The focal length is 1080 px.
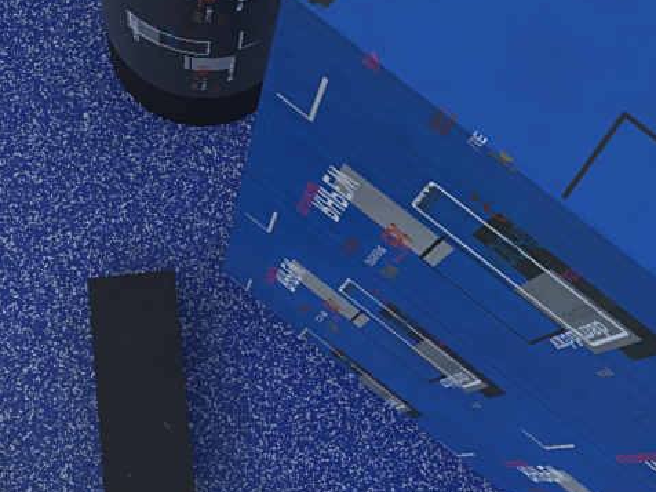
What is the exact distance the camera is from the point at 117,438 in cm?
44.9

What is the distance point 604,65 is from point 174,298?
11.17 inches

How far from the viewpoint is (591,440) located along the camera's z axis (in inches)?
12.92

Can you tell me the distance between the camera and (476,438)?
435mm

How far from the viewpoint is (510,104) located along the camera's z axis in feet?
0.69

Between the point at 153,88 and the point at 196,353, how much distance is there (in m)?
0.12

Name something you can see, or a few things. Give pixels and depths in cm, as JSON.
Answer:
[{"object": "block", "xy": [141, 394], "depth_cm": 45.4}]

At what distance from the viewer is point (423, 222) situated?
26.7 cm

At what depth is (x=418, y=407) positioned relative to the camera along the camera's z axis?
45.8 cm

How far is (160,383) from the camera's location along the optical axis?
0.46 metres

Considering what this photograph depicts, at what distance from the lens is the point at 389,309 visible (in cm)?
35.7

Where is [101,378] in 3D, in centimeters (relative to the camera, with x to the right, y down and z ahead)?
(-9.5, 5.5, 45.3)

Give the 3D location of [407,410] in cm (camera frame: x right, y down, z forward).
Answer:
(3.5, 7.2, 47.9)

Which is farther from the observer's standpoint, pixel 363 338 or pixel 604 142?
pixel 363 338

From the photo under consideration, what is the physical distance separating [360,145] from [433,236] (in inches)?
1.33
